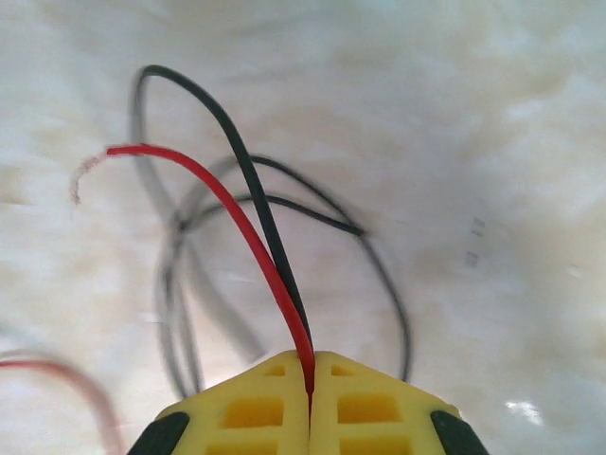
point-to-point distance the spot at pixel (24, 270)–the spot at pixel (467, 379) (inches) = 9.8
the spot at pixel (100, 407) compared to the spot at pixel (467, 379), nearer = spot at pixel (467, 379)
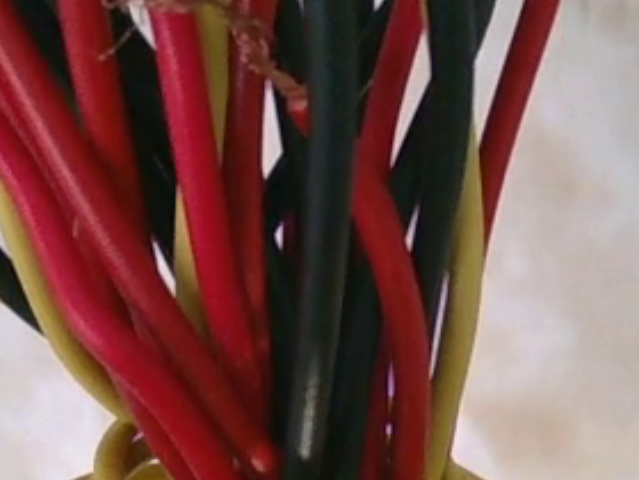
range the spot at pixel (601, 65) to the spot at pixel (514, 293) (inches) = 2.4
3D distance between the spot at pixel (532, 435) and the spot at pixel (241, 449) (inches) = 6.3
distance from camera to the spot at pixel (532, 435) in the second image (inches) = 8.6
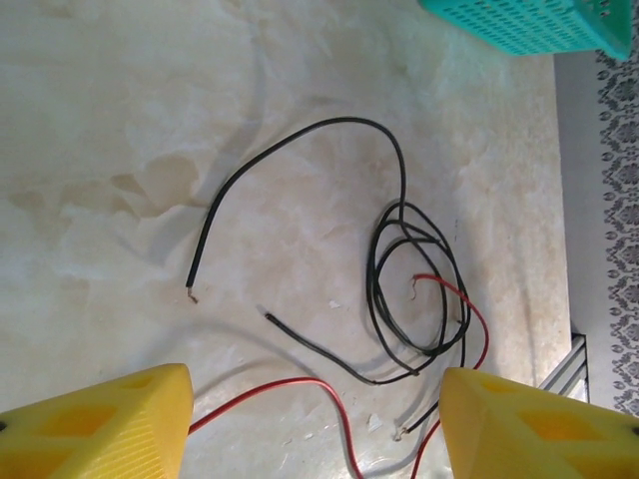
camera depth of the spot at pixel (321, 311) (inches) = 9.7
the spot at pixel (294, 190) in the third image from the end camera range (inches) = 7.1
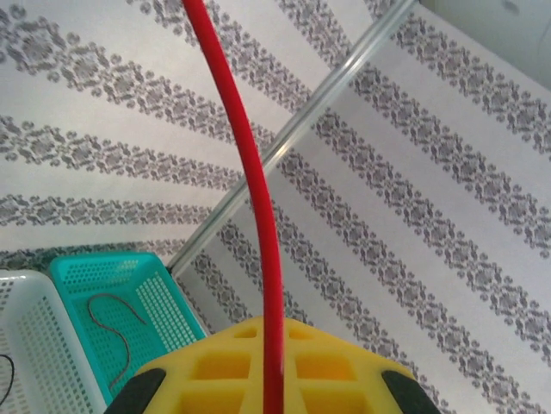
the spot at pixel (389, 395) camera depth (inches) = 2.2
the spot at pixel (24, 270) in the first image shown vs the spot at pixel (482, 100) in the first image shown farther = spot at pixel (24, 270) in the first image shown
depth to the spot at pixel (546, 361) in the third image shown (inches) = 20.4
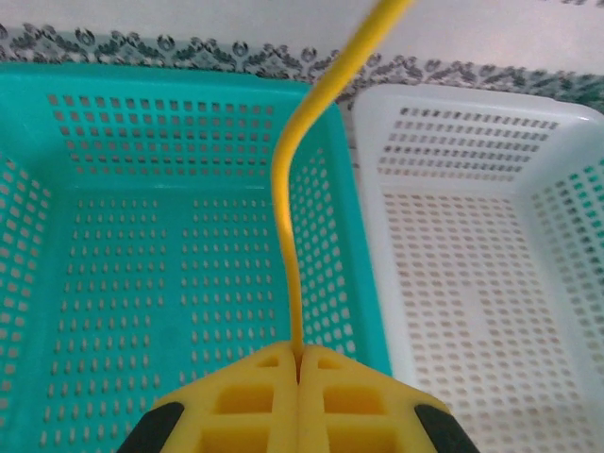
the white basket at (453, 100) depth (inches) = 12.6
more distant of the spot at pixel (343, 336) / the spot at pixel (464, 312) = spot at pixel (464, 312)
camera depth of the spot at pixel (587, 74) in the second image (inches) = 9.0
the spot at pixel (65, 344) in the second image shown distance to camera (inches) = 3.2
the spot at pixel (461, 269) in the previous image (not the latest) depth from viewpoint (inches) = 27.5
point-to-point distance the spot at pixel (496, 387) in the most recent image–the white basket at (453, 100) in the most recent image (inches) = 9.9
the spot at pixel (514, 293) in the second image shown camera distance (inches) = 8.9
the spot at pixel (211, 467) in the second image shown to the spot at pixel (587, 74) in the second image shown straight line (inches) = 7.3
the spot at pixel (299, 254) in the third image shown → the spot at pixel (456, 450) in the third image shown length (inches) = 6.3
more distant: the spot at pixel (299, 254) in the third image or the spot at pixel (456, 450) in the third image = spot at pixel (299, 254) in the third image
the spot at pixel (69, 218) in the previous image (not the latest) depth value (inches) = 24.7
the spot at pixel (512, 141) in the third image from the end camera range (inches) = 17.8
